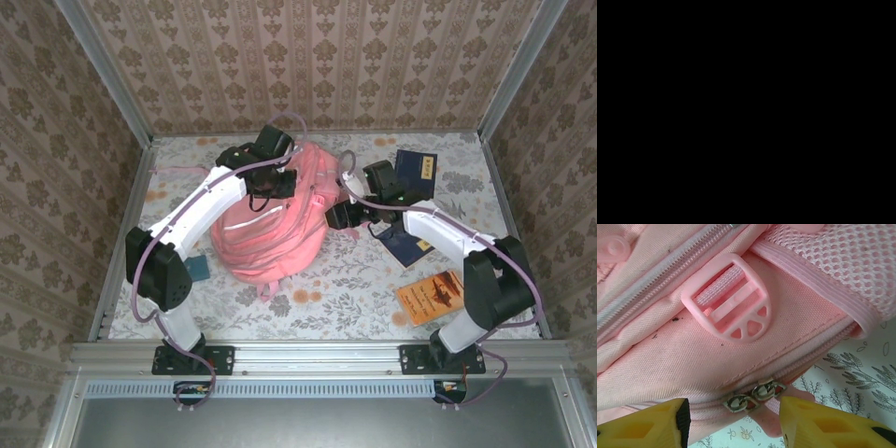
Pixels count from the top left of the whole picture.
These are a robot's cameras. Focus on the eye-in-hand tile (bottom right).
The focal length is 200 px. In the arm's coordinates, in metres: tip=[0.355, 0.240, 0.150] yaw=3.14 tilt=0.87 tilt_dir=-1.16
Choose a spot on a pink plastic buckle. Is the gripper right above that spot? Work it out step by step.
Pink plastic buckle: pixel (732, 306)
Where the gripper would land: (746, 406)
Error right in the picture ≈ 0.008 m (as if seen from straight overhead; perspective puts the point's pixel left of the landing spot)
Error up in the picture ≈ 0.042 m
Picture right, in the arm's axes = (cos(yaw), sin(yaw)) = (cos(3.14), sin(3.14)) = (-1.000, 0.002)
Picture up, in the arm's axes = (-sin(yaw), cos(yaw)) = (-0.002, -1.000)
Move = error right × picture right + error up × picture up = 0.008 × (-1.000, 0.002) + 0.042 × (-0.002, -1.000) = (-0.008, -0.042) m
New position = tip + move = (0.355, 0.240) + (-0.008, -0.042) = (0.347, 0.198) m
Distance to move = √((-0.008)² + (-0.042)²) = 0.043 m
Lined up (within 0.02 m)? 0.043 ≥ 0.02, so no
